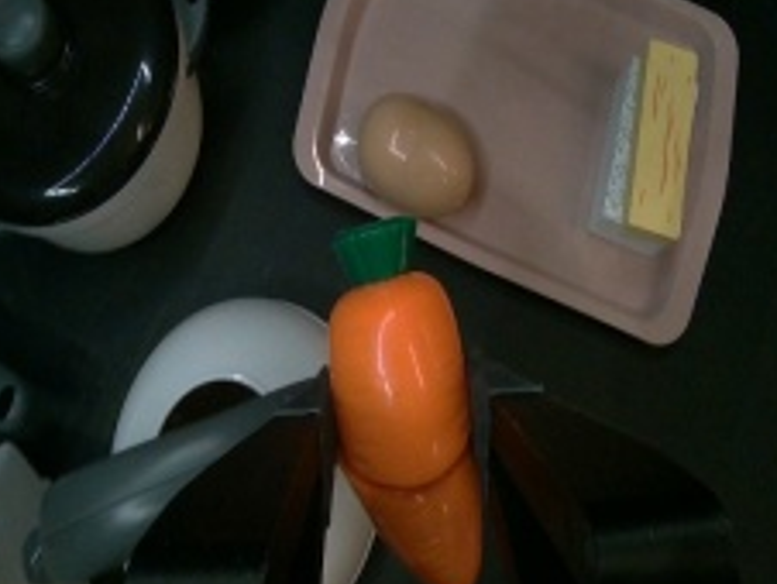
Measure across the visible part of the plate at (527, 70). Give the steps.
True span ~ 23.3 cm
Edge pixels: (321, 20), (724, 196)
Apparent span = sqrt((724 - 321)**2 + (196 - 20)**2) = 440 px
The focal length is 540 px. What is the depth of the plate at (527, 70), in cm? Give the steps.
Distance from the camera = focal length * true span / apparent span = 540 * 23.3 / 440 = 28.6 cm
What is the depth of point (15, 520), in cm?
20.3
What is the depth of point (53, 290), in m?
0.28
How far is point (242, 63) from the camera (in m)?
0.30
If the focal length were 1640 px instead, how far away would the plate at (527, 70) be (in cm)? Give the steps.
Distance from the camera = focal length * true span / apparent span = 1640 * 23.3 / 440 = 86.8 cm
